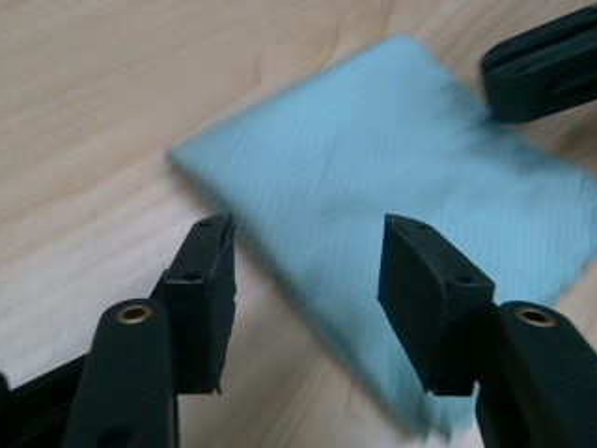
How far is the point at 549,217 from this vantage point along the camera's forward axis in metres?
0.16

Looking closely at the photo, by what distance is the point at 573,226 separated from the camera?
6.48 inches

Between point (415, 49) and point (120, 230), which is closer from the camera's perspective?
point (120, 230)

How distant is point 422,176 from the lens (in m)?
0.16

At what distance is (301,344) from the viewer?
12.2cm

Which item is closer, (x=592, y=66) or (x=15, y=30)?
(x=592, y=66)

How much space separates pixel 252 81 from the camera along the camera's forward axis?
0.17 m

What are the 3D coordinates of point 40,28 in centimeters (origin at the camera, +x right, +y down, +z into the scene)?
(-11.3, -8.5, 16.7)

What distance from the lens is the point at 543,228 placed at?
162 millimetres

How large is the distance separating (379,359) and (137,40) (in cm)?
16.4

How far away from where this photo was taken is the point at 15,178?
0.13m

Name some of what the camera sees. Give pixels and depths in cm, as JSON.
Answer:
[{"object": "cloth", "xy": [396, 187], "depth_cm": 15.1}]

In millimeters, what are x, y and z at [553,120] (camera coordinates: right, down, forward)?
(118, -48, 197)

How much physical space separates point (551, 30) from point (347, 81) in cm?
7.6

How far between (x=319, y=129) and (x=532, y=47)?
84mm

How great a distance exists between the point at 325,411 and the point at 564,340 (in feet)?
0.23

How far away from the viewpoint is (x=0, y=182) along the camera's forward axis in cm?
12.9

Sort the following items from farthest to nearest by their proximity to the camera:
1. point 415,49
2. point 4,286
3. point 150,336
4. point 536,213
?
point 415,49 → point 536,213 → point 4,286 → point 150,336
